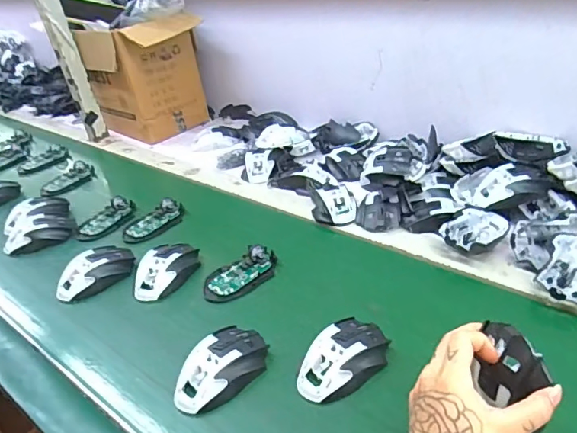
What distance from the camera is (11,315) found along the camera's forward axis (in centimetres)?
72.8

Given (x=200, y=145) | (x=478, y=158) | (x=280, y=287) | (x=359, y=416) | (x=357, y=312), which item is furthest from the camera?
(x=200, y=145)

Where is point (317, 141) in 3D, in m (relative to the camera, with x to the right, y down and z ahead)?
(0.062, -0.158, 1.028)

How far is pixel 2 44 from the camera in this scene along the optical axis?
1934 millimetres

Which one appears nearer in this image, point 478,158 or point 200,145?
point 478,158

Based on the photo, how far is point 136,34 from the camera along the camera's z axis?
3.547 ft

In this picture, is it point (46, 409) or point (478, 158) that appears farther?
point (478, 158)

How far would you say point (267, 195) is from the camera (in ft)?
2.98

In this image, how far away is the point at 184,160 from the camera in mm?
1092

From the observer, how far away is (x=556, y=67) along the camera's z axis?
71.4cm

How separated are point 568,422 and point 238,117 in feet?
3.29

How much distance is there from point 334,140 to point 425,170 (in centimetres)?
26.7

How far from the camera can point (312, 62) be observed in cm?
106.2

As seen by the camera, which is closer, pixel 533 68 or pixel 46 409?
pixel 46 409

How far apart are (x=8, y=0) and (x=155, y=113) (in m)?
1.43

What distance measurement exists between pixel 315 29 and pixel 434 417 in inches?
32.48

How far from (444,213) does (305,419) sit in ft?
1.20

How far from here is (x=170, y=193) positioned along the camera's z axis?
3.226ft

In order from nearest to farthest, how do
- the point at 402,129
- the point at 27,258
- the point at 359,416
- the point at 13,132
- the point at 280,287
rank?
the point at 359,416
the point at 280,287
the point at 27,258
the point at 402,129
the point at 13,132

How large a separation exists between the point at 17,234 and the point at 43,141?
1.643 feet

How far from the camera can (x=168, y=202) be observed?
896 millimetres

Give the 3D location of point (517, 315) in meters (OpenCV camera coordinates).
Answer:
(0.266, 0.115, 0.548)

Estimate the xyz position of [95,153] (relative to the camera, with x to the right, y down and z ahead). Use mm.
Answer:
(-455, -149, 1194)
